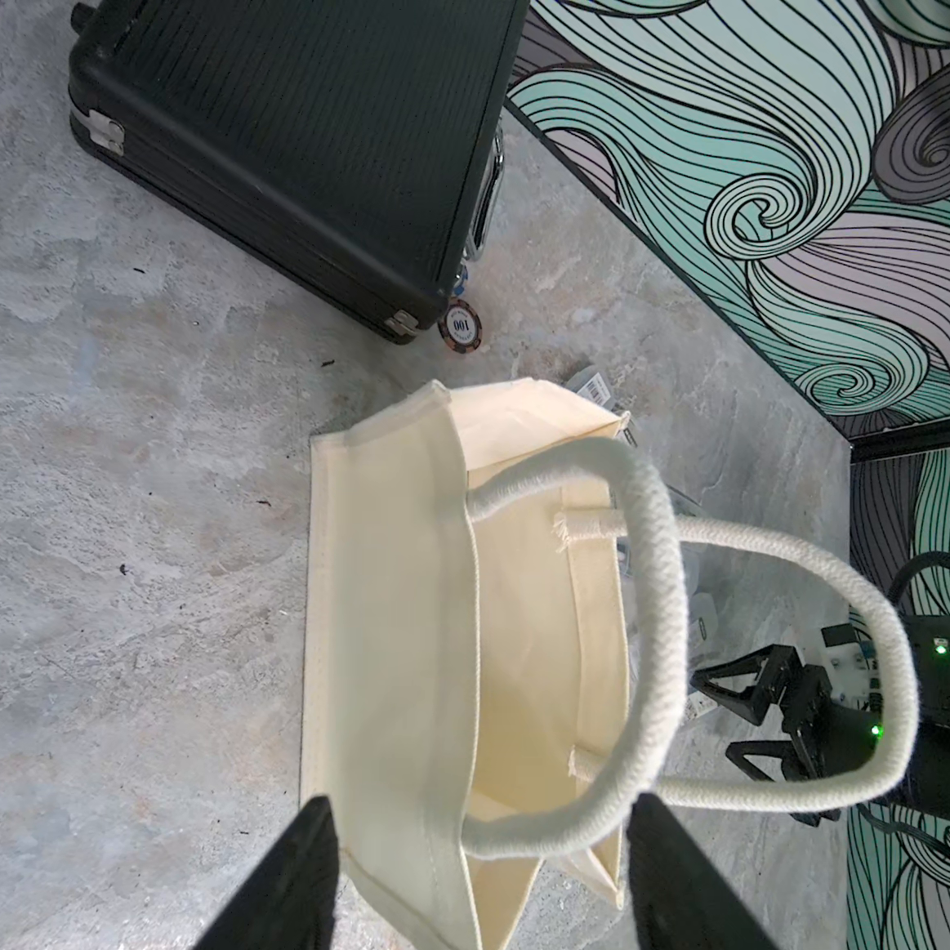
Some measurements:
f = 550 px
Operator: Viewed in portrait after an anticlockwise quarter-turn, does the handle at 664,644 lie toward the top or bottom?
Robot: top
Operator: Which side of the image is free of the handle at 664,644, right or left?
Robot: left
